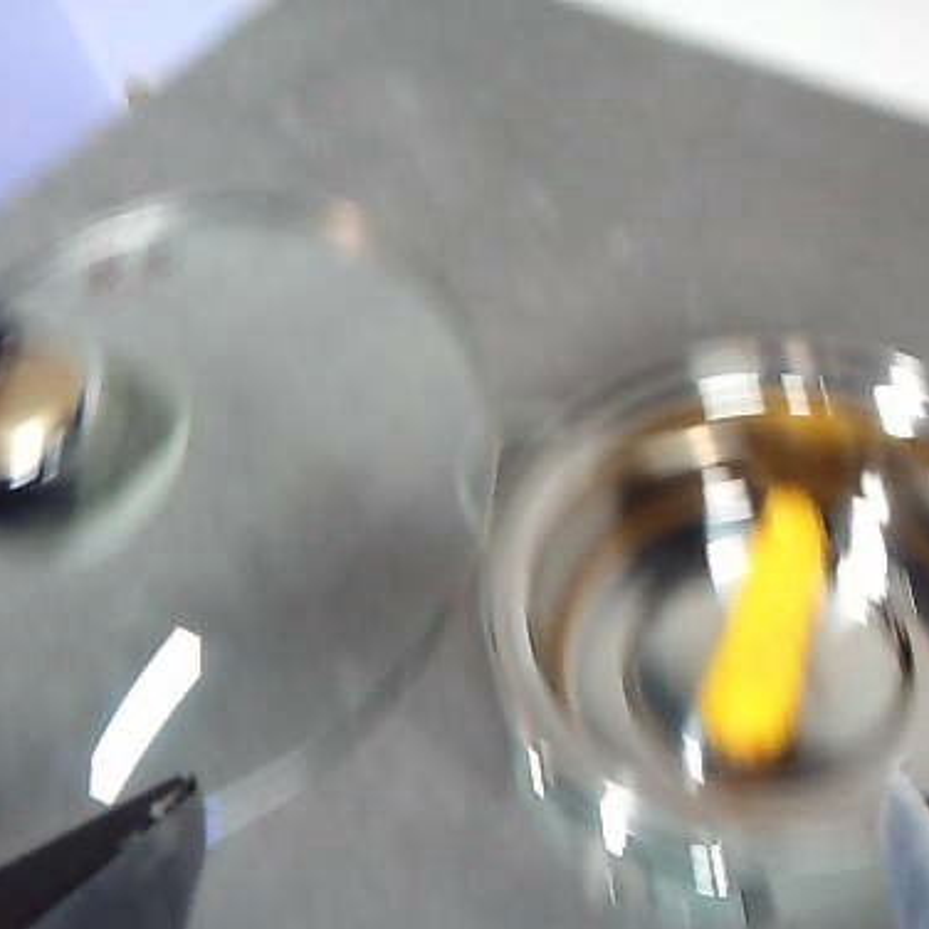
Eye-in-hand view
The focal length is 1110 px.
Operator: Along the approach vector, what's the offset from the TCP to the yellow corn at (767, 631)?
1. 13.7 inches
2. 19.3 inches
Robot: 1.
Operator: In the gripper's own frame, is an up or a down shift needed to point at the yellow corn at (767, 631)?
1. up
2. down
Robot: 2.
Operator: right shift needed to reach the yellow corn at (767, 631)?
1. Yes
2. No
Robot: 1.
